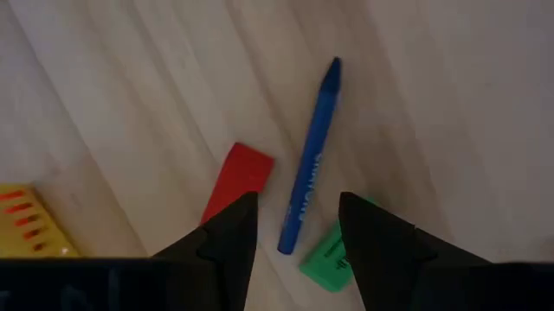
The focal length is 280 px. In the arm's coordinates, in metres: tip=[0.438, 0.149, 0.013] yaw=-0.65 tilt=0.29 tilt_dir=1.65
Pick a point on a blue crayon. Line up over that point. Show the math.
Blue crayon: at (309, 160)
Where the gripper would land: (308, 197)
Gap right in the picture ≈ 0.001 m
Gap up in the picture ≈ 0.017 m
Picture right, in the arm's axes = (cos(yaw), sin(yaw)) = (cos(-0.65), sin(-0.65)) = (0.796, -0.605)
Picture up, in the arm's axes = (-sin(yaw), cos(yaw)) = (0.605, 0.796)
Move = gap right × picture right + gap up × picture up = 0.001 × (0.796, -0.605) + 0.017 × (0.605, 0.796) = (0.011, 0.013) m
Goal = tip + move = (0.438, 0.149) + (0.011, 0.013) = (0.449, 0.162) m
Distance to move = √(0.011² + 0.013²) = 0.017 m
Lined up already (within 0.02 m)? 0.017 < 0.02, so yes
